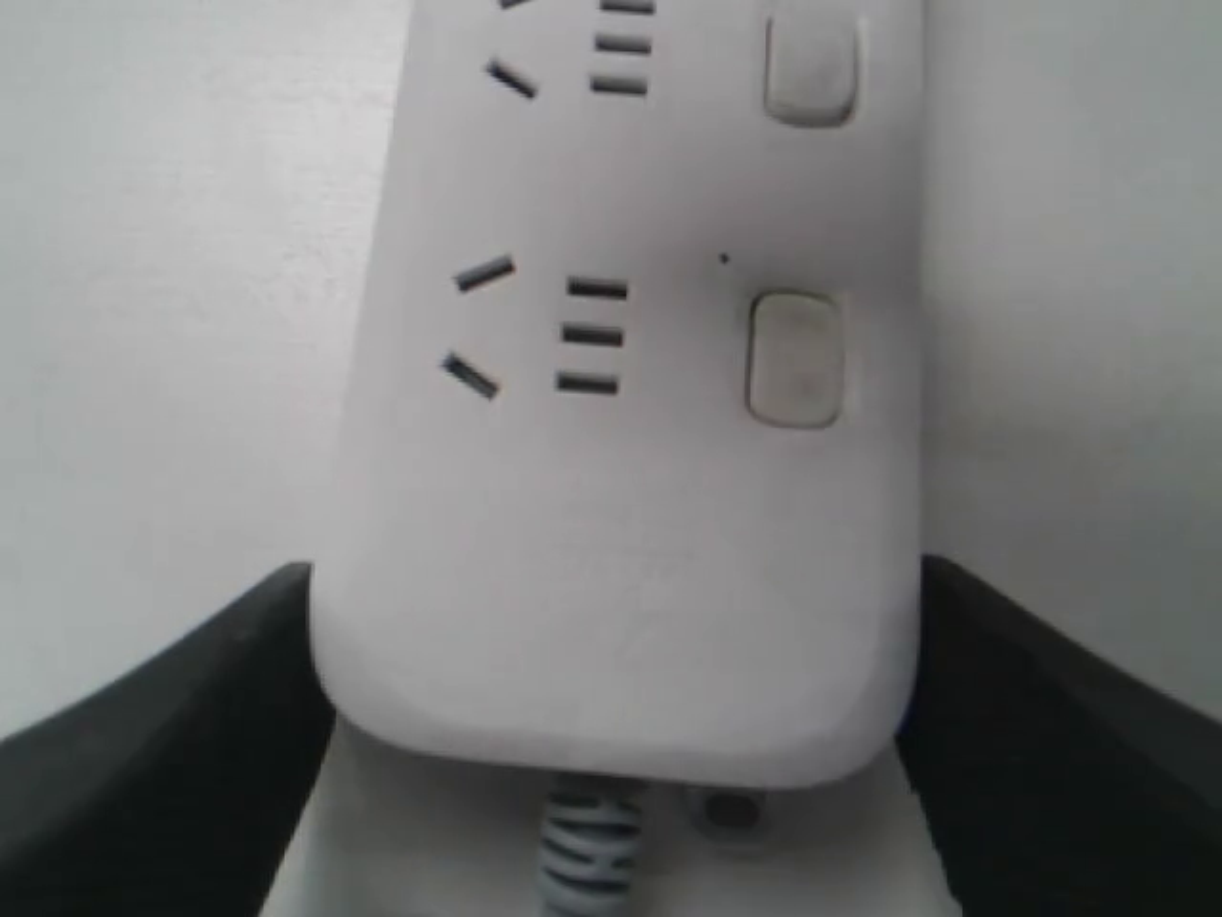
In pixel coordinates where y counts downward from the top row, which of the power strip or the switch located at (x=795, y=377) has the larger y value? The power strip.
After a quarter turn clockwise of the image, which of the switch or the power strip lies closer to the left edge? The power strip.
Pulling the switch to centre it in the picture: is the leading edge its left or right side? Left.
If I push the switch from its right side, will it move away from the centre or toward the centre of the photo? Toward the centre.
